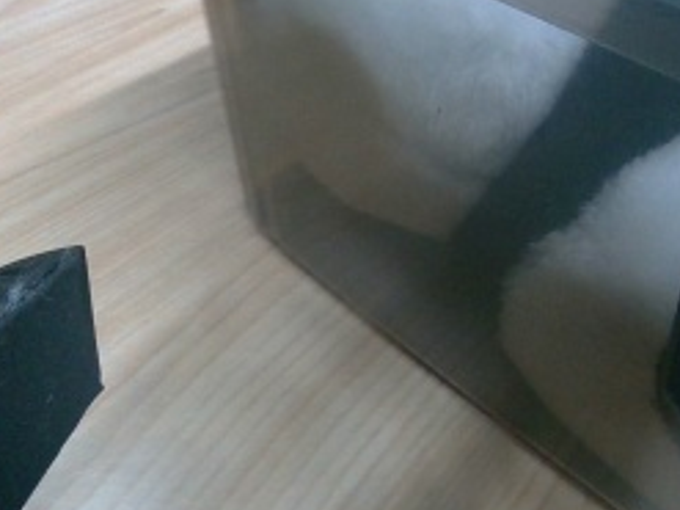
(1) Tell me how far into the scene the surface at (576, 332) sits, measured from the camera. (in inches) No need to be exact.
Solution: About 5 inches from the camera.
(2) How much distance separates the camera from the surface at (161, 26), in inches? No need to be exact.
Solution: Looks like 12 inches.
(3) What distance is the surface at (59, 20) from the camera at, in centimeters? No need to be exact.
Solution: It's roughly 30 centimeters from the lens.
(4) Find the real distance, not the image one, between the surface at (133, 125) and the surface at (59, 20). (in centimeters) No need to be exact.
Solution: That's roughly 10 centimeters.
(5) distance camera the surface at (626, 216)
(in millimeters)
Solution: The depth is 94 millimeters.
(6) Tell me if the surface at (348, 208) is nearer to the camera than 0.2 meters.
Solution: Yes.
